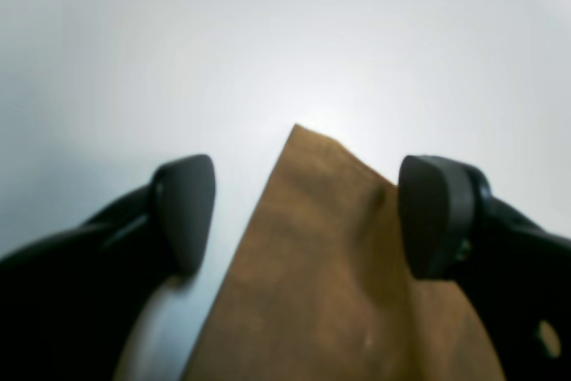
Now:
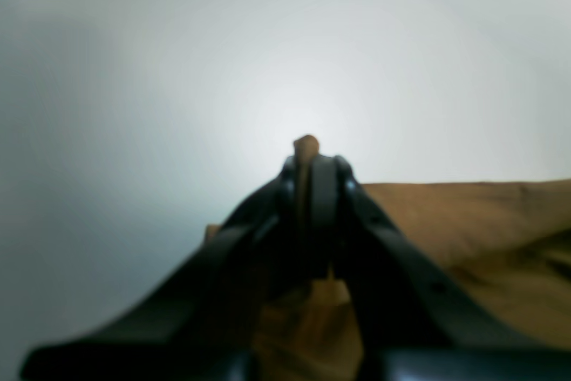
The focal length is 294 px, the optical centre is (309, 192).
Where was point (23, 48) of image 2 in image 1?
out of view
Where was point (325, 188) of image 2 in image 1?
moved
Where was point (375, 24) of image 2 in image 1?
[468, 93]
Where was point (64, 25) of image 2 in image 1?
out of view
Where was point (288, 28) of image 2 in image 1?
[329, 90]
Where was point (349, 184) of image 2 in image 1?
on the gripper
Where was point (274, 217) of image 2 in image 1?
on the gripper
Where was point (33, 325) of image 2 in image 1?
out of view
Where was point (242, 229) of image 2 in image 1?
on the gripper
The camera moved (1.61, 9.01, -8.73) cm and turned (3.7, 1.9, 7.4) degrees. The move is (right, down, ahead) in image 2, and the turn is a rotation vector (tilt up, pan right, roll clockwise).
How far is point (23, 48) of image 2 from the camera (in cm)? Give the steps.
Same point in image 1: out of view, so can't triangulate
Estimated depth ≈ 19.5 cm
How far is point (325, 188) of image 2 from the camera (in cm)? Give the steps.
Same point in image 1: it moved, so can't triangulate
Estimated depth ≈ 10.4 cm
